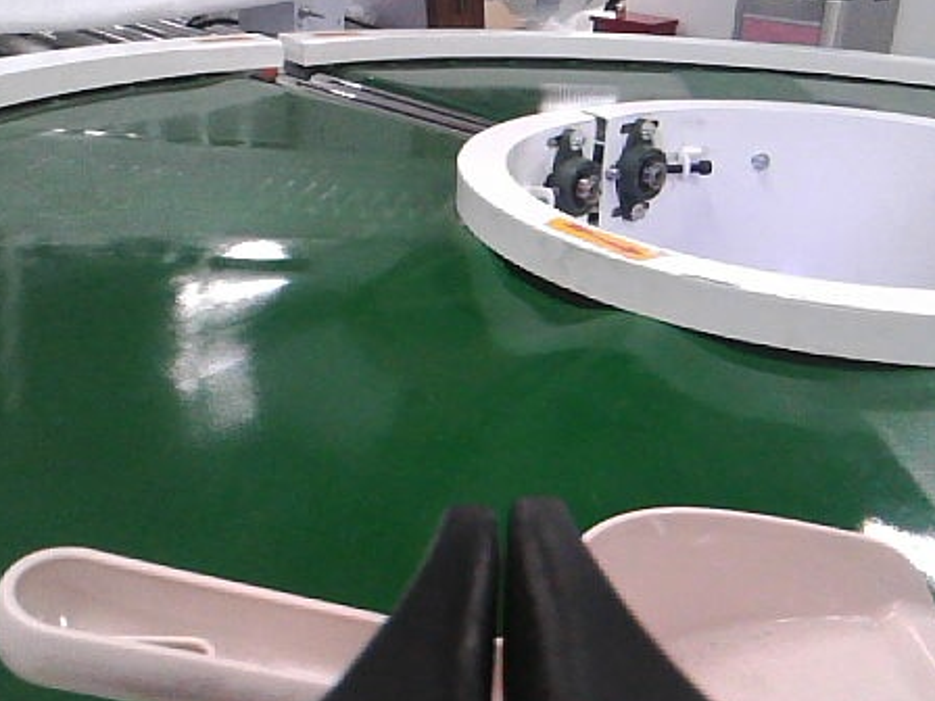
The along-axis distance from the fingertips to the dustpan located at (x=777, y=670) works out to 176 mm.
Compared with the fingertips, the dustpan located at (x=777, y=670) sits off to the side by 95 mm to the right.
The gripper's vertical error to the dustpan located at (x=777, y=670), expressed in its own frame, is 166 mm down.
